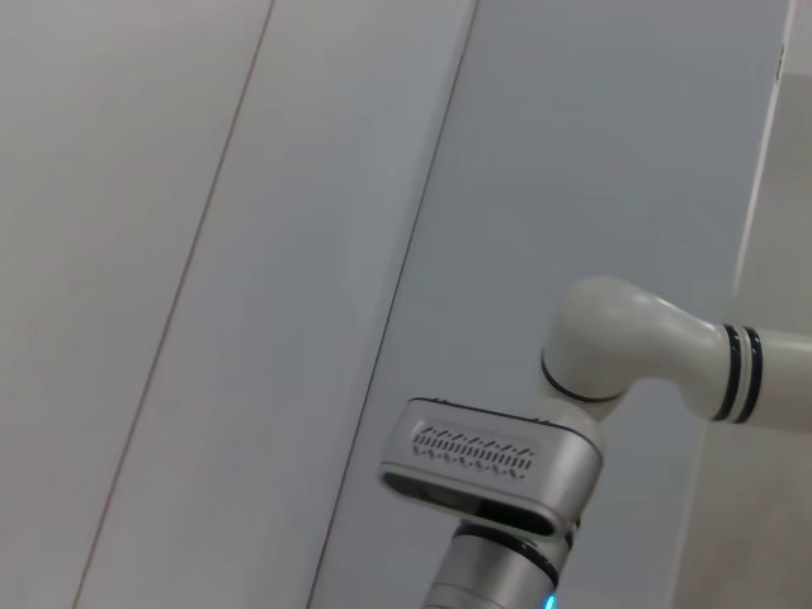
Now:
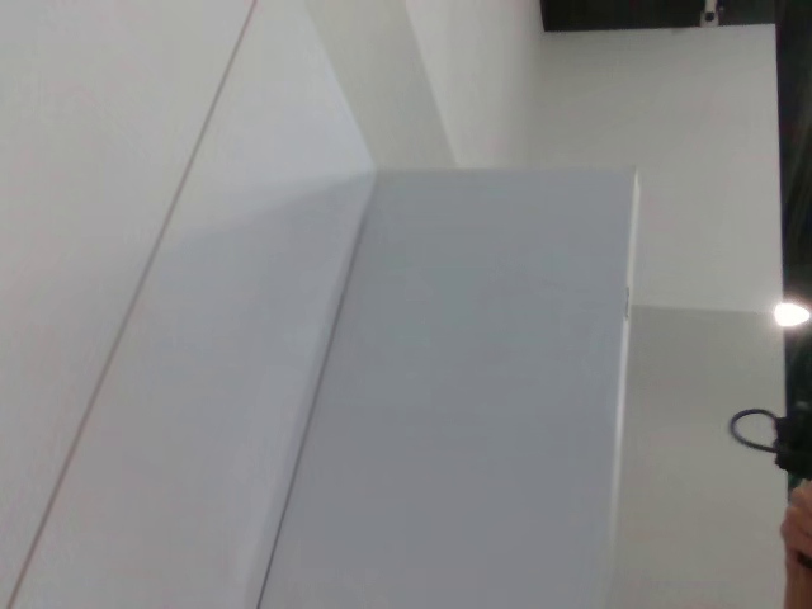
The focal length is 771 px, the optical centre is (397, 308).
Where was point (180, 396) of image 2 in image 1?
[305, 159]
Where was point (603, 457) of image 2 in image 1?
[733, 231]
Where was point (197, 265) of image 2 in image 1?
[316, 20]
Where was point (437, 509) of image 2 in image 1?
[552, 278]
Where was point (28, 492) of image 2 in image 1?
[175, 243]
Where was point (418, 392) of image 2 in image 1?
[539, 162]
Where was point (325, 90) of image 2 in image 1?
out of view
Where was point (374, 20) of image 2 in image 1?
out of view
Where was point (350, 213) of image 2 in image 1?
out of view
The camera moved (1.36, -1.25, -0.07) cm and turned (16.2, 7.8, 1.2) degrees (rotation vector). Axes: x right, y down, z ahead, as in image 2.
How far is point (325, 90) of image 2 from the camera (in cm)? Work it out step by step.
Match in image 1: out of view, so can't triangulate
Estimated depth ≈ 94.1 cm
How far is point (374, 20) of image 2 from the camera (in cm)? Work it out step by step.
Match in image 1: out of view, so can't triangulate
Estimated depth ≈ 126.0 cm
